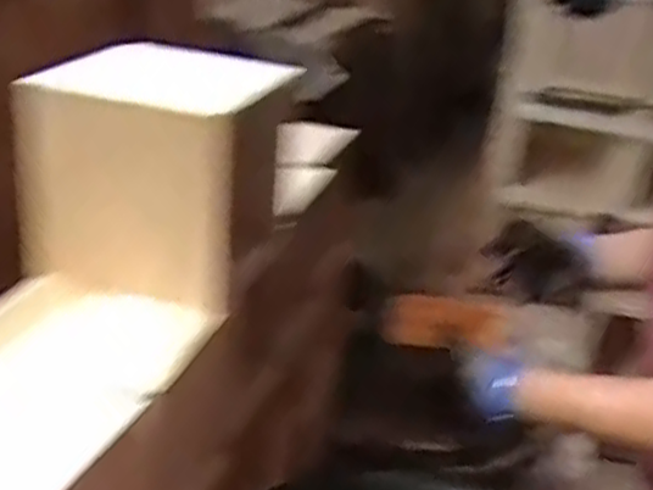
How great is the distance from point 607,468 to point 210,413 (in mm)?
669

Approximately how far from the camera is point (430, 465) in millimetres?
1096

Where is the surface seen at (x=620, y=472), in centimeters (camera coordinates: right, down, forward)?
(33.6, 26.0, 104.9)

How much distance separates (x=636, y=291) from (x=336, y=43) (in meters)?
1.451

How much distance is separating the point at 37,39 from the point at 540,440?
0.707 metres

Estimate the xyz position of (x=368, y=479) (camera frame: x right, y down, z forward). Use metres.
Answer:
(0.030, 0.166, 0.643)

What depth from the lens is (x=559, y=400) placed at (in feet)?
2.844

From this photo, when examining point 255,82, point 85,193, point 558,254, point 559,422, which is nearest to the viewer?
point 85,193

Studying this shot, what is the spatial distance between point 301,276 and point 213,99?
23.5 centimetres

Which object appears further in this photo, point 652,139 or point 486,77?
point 486,77

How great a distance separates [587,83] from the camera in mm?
1968

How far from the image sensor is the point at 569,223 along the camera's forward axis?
201.9 cm

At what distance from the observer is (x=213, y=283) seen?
52.9cm

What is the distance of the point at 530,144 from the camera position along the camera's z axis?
2004 mm

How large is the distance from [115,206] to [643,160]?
155.3 cm

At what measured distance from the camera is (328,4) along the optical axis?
2.898 meters

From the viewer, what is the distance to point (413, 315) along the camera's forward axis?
111.0 cm

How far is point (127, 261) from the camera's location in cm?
52.8

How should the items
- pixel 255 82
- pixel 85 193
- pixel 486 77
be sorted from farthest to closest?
pixel 486 77, pixel 255 82, pixel 85 193

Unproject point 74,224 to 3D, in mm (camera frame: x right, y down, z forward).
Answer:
(-148, -12, 525)

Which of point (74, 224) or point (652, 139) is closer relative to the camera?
point (74, 224)

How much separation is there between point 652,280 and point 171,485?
2.392 ft

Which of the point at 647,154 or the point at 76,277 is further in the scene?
the point at 647,154
